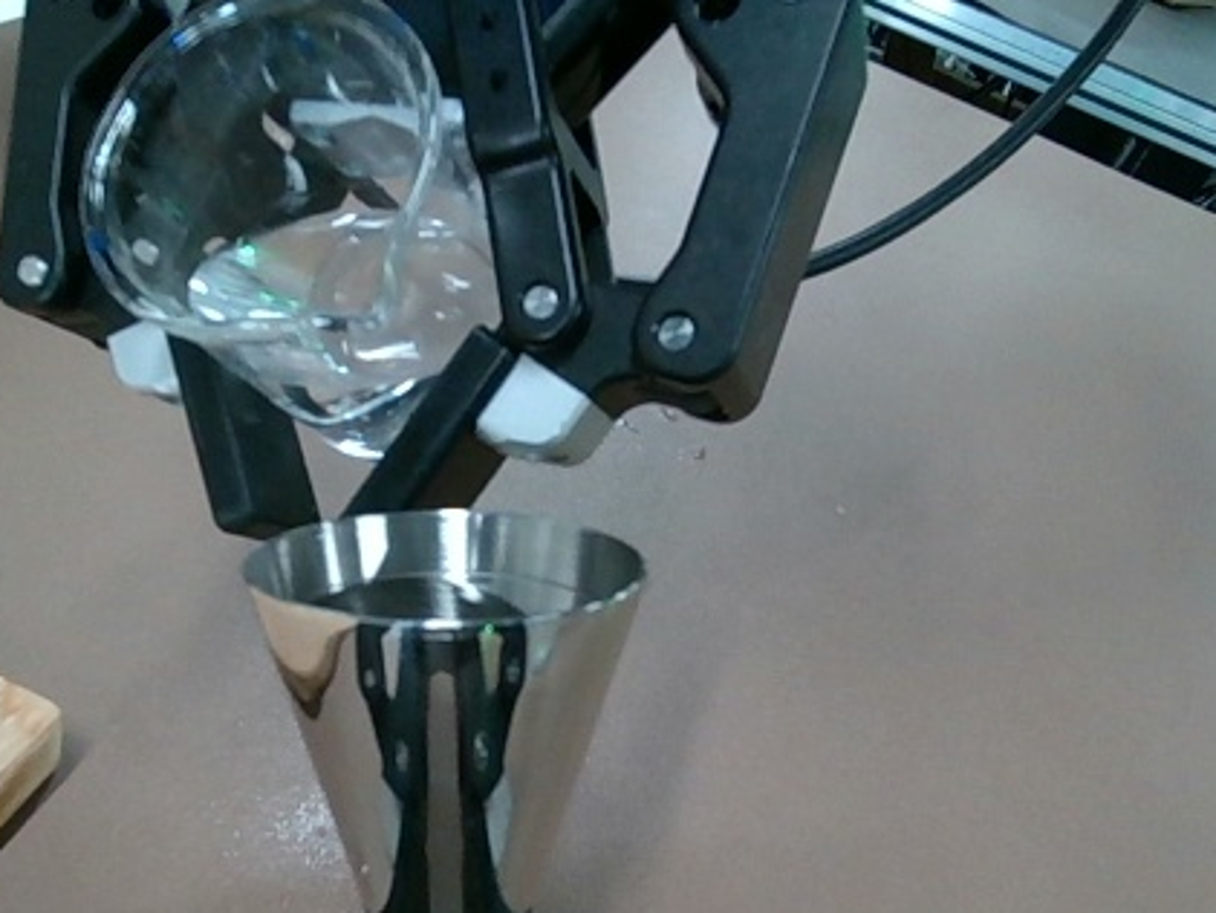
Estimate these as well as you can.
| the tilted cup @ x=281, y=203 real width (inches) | 2.6 |
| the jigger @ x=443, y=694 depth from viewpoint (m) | 0.117 |
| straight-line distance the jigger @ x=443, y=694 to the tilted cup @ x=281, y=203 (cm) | 9.5 |
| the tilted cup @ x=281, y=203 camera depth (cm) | 17.4 |
